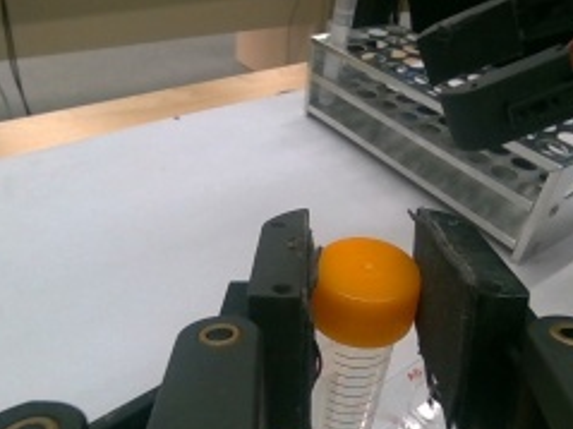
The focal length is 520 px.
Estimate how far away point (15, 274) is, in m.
0.295
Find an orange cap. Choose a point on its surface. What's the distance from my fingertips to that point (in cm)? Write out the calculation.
Where the fingertips would meet: pixel (355, 255), depth ≈ 11.2 cm
Orange cap: pixel (370, 279), depth ≈ 9.1 cm
Ahead = object depth − fingertip depth = 9.1 − 11.2 = -2.1 cm
Right of the fingertips ≈ 0.1 cm
Down from the fingertips ≈ 0.4 cm
Total distance = √(ahead² + right² + down²) = √((-2.1)² + 0.1² + 0.4²) = 2.1 cm
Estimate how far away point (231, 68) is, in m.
2.401
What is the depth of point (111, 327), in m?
0.272
